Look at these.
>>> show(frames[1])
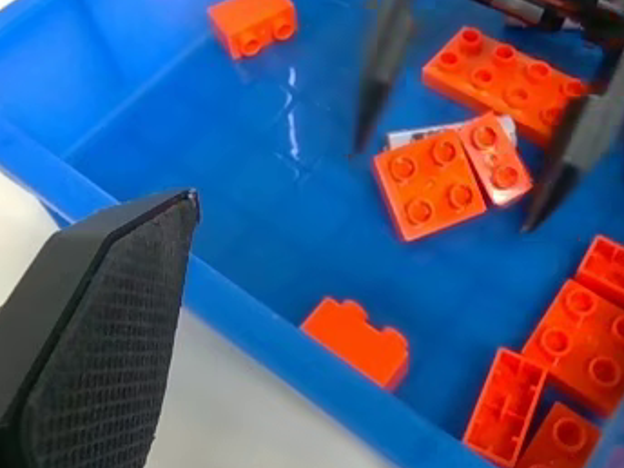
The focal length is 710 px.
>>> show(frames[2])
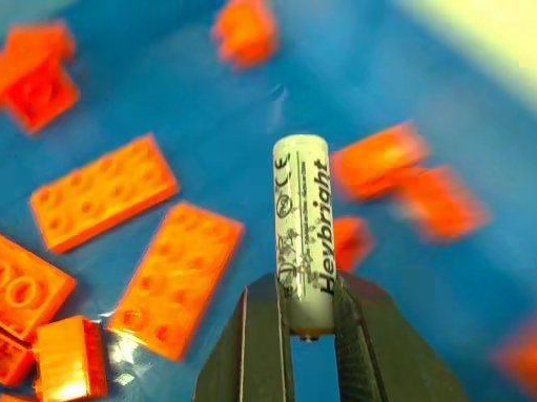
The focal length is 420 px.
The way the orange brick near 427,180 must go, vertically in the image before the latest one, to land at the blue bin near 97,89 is up.
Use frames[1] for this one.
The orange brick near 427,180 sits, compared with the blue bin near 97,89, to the right in the photo.
